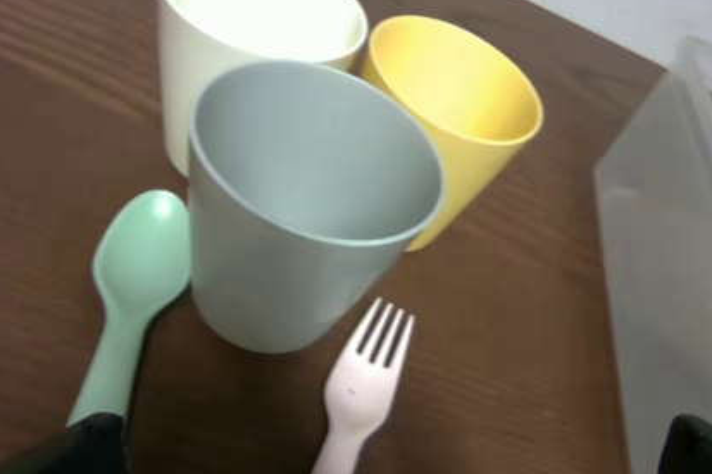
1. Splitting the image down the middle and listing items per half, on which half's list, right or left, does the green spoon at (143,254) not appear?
Right
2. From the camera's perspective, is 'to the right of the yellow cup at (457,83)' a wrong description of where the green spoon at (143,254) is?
Yes
